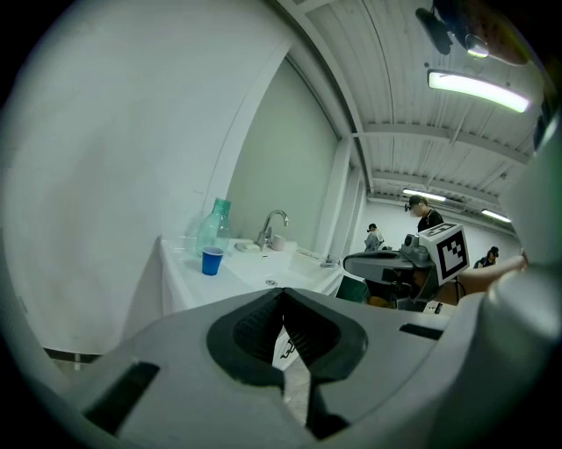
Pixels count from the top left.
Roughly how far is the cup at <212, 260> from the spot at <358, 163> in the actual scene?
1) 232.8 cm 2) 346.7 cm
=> 2
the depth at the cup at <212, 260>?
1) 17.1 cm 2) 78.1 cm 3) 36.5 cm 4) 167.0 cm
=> 3
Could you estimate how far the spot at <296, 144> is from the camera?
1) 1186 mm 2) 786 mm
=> 1
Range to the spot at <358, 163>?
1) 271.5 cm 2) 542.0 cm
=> 1
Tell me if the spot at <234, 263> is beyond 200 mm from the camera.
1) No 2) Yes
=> 2
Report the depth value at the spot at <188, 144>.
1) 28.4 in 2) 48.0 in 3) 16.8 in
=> 3
